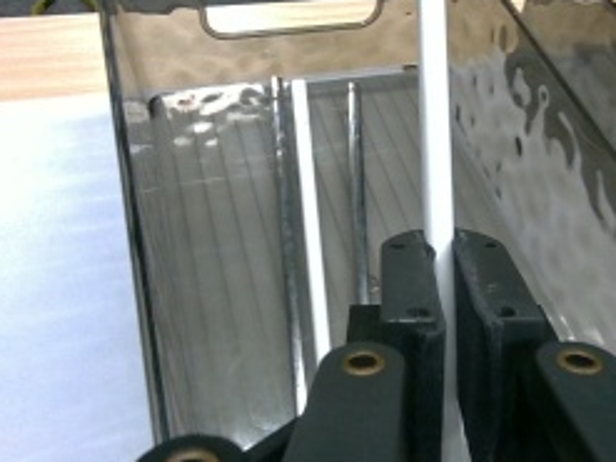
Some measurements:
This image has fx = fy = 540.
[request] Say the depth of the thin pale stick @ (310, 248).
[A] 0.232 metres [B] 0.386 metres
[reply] [A] 0.232 metres
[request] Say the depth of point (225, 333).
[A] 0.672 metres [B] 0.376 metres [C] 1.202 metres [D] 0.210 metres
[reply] [D] 0.210 metres
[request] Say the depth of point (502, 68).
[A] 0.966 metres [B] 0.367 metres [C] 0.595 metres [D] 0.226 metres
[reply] [D] 0.226 metres
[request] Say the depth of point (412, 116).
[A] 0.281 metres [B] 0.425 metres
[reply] [A] 0.281 metres
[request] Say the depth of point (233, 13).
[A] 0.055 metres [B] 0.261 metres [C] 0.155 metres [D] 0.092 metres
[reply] [B] 0.261 metres
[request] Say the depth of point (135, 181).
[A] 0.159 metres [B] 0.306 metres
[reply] [A] 0.159 metres
